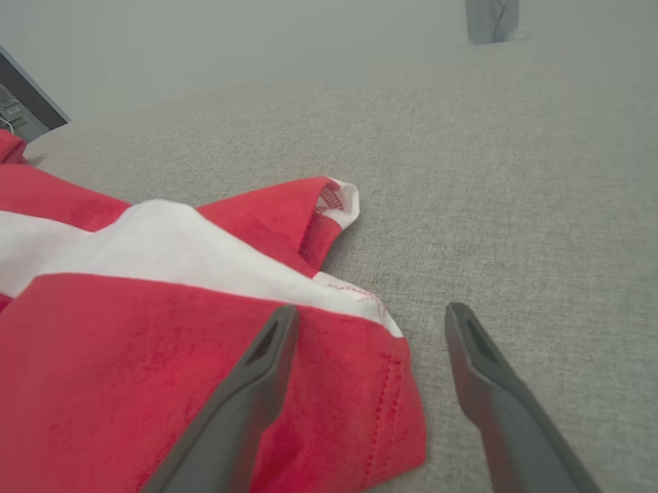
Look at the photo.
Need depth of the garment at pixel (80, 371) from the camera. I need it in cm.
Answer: 11.1 centimeters
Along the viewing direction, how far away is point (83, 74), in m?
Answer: 0.830 meters
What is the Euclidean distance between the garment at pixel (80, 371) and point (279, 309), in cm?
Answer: 6.5 centimeters
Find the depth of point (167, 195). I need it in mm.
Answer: 249 millimeters
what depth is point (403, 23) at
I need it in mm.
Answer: 555 millimeters
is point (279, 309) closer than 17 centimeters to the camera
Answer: Yes
